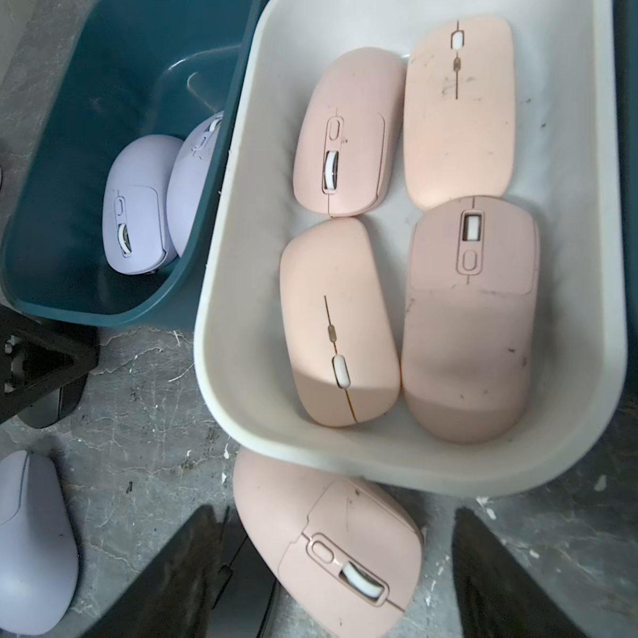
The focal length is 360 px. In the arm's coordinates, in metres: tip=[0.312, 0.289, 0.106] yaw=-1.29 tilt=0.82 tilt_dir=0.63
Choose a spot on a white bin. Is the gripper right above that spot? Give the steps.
White bin: at (383, 461)
Spot straight below the gripper: (403, 483)
Gap right in the picture: about 0.005 m, after correcting for the viewing angle (in raw pixels, the point is left of the landing spot)
Gap up in the picture: about 0.012 m
Picture right, in the arm's axes = (cos(yaw), sin(yaw)) = (cos(-1.29), sin(-1.29)) = (0.277, -0.961)
Picture up, in the arm's axes = (-sin(yaw), cos(yaw)) = (0.961, 0.277)
Move = gap right * picture right + gap up * picture up = 0.005 * (0.277, -0.961) + 0.012 * (0.961, 0.277) = (0.013, -0.001) m
Goal = tip + move = (0.312, 0.289) + (0.013, -0.001) = (0.325, 0.288) m
Distance to move = sqrt(0.013^2 + (-0.001)^2) = 0.013 m
Lined up (within 0.02 m)? 0.013 < 0.02, so yes
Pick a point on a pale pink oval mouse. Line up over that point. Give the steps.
Pale pink oval mouse: at (472, 280)
Spot straight below the gripper: (403, 483)
Gap right in the picture: about 0.041 m
Gap up in the picture: about 0.081 m
Picture right, in the arm's axes = (cos(yaw), sin(yaw)) = (cos(-1.29), sin(-1.29)) = (0.277, -0.961)
Picture up, in the arm's axes = (-sin(yaw), cos(yaw)) = (0.961, 0.277)
Move = gap right * picture right + gap up * picture up = 0.041 * (0.277, -0.961) + 0.081 * (0.961, 0.277) = (0.089, -0.017) m
Goal = tip + move = (0.312, 0.289) + (0.089, -0.017) = (0.401, 0.272) m
Distance to move = sqrt(0.089^2 + (-0.017)^2) = 0.091 m
Lined up to begin with (within 0.02 m)? 0.091 >= 0.02, so no
